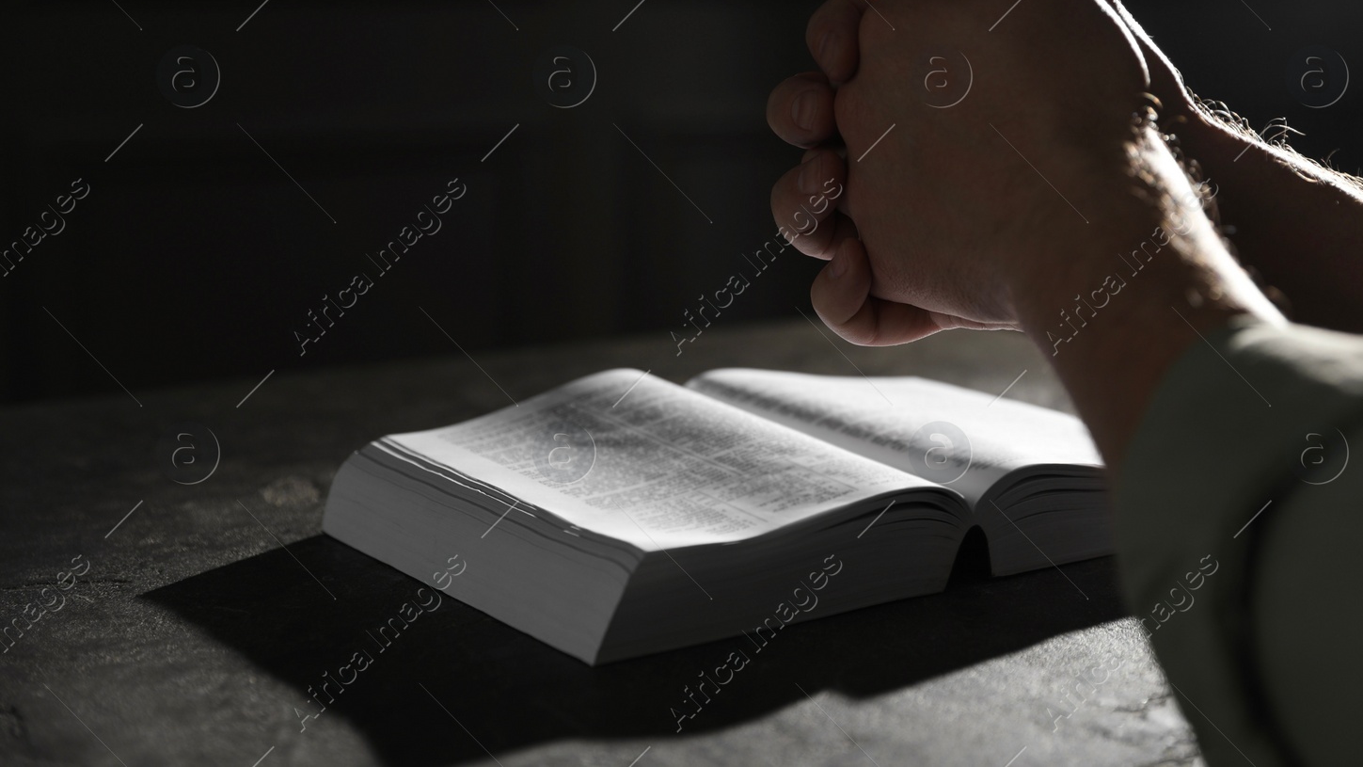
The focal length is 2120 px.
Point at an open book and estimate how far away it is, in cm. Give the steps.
Location: (721, 503)
Endpoints: (324, 520), (1101, 485)
Apparent size = √((1101 - 324)² + (520 - 485)²) = 778 px
Real size ≈ 25.0 cm
Distance = focal length × real size / apparent size = 2120 × 25.0 / 778 = 68.1 cm
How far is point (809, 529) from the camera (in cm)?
63.8
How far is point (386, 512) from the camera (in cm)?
70.0
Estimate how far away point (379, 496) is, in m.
0.704
